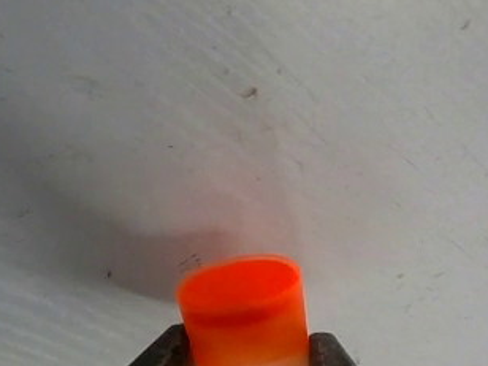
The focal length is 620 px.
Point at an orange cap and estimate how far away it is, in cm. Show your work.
Position in the image: (243, 305)
Endpoints: (190, 334), (304, 320)
Apparent size = √((304 − 190)² + (334 − 320)²) = 115 px
Physical size ≈ 2.5 cm
Depth = focal length × physical size ÷ apparent size = 620 × 2.5 ÷ 115 = 13.5 cm
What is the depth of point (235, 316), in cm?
12.7
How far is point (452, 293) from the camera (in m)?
0.179
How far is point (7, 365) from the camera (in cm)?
16.1
